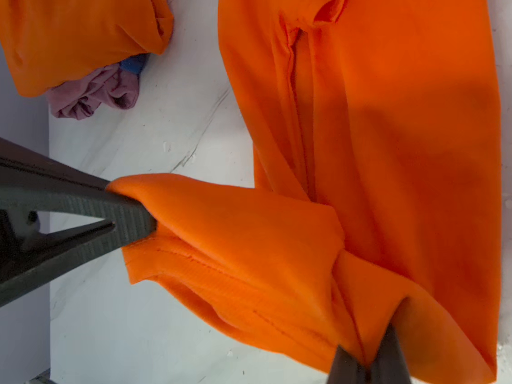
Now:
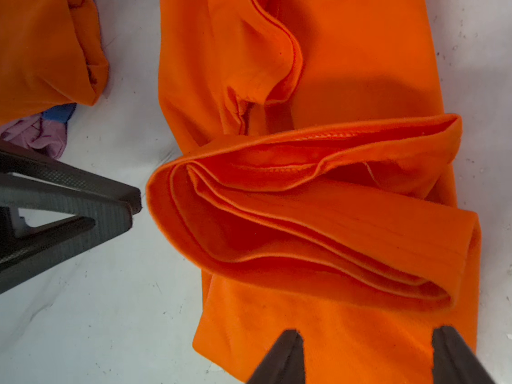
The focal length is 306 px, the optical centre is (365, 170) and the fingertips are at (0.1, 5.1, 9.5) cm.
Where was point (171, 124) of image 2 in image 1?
[226, 62]
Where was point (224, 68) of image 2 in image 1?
[275, 0]
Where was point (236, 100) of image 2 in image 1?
[286, 29]
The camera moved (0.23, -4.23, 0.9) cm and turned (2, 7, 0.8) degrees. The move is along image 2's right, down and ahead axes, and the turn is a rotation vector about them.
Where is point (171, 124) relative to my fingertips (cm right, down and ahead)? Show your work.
In image 1: (226, 62)
Lens distortion: small, but non-square pixels can throw off triangulation
Estimated depth ≈ 21.7 cm
Right of the camera ≈ -13.8 cm
Down from the camera ≈ -3.0 cm
From the fingertips = (right, down, depth) - fingertips = (-13.8, -3.0, 21.7) - (0.1, 5.1, 9.5) = (-13.9, -8.1, 12.2) cm
Is that point where the fingertips would close? no
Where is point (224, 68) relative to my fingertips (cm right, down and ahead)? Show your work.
In image 1: (275, 0)
Lens distortion: small, but non-square pixels can throw off triangulation
Estimated depth ≈ 21.0 cm
Right of the camera ≈ -9.7 cm
Down from the camera ≈ -6.5 cm
From the fingertips = (right, down, depth) - fingertips = (-9.7, -6.5, 21.0) - (0.1, 5.1, 9.5) = (-9.8, -11.6, 11.5) cm
Is that point where the fingertips would close? no
